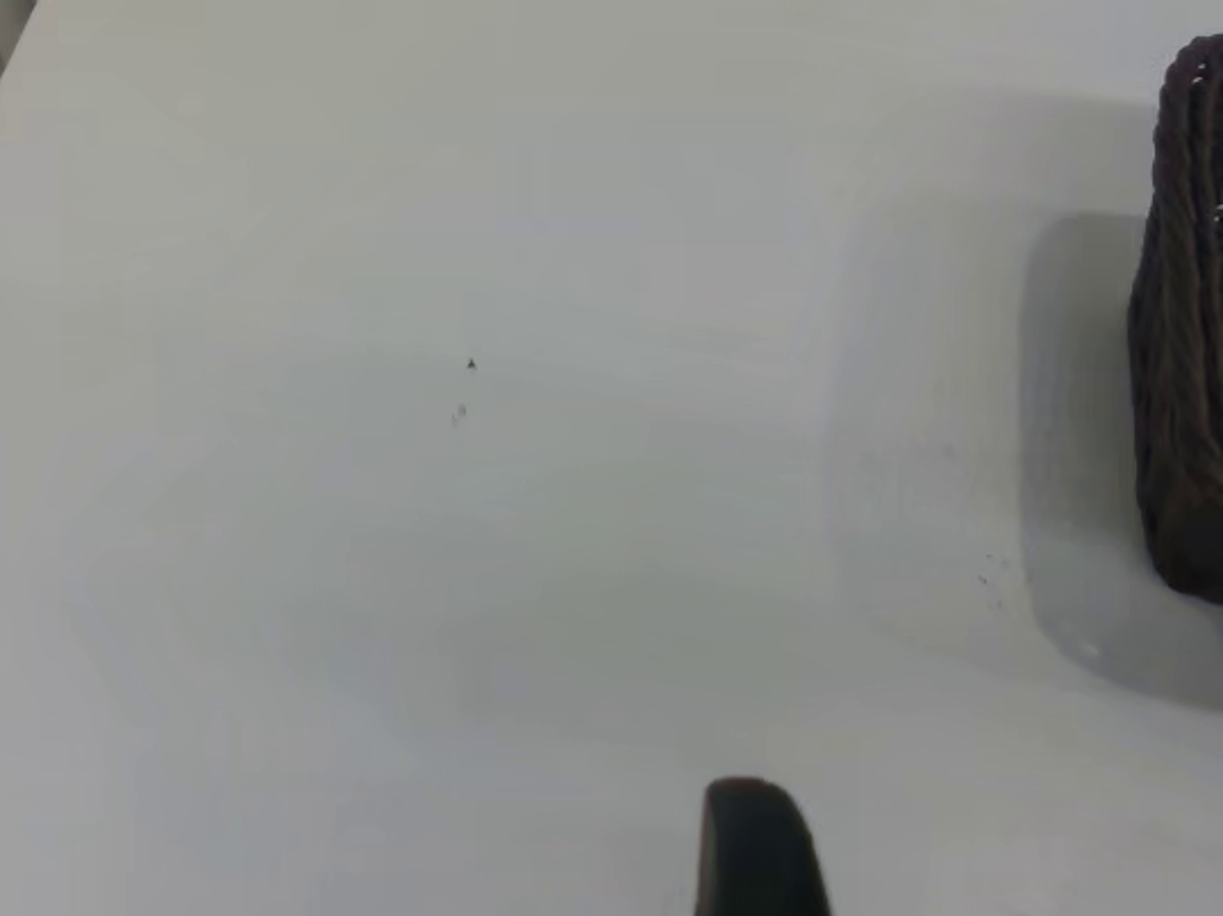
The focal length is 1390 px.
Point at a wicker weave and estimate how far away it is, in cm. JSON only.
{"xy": [1174, 317], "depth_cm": 41.1}
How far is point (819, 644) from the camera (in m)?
0.457
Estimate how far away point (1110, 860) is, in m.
0.426
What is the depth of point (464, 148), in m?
0.556
